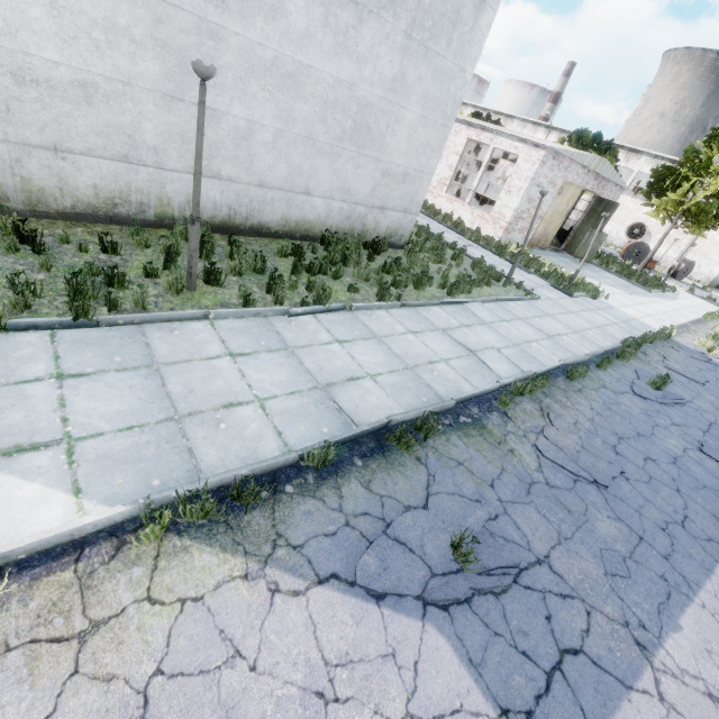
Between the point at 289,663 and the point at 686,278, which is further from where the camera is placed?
the point at 686,278

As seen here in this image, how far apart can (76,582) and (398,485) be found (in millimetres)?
3108

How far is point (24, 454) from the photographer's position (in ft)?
11.0

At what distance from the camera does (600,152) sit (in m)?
30.2

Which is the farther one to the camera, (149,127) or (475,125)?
(475,125)

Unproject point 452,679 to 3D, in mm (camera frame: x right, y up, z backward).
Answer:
(764, -2636, -2965)

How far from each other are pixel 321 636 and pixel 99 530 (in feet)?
6.75

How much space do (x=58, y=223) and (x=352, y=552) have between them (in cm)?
811

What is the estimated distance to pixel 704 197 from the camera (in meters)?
26.0

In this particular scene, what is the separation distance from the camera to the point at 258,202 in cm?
910

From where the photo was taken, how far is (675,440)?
301 inches

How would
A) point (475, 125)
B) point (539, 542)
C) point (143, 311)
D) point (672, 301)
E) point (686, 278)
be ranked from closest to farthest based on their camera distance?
point (539, 542)
point (143, 311)
point (475, 125)
point (672, 301)
point (686, 278)

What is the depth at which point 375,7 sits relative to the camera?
313 inches

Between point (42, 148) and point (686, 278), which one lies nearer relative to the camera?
point (42, 148)

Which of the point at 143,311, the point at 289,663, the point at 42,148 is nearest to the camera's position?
the point at 289,663

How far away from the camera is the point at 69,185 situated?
684 cm

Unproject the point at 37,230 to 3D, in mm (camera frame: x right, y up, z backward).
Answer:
(-5410, 2162, -6043)

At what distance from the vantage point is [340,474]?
427 cm

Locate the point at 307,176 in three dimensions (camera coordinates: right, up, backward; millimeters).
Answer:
(-1368, 4781, -9414)

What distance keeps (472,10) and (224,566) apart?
13.0 meters

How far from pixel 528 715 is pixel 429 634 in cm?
92

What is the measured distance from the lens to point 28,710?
2168mm

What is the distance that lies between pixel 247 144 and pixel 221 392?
636 centimetres
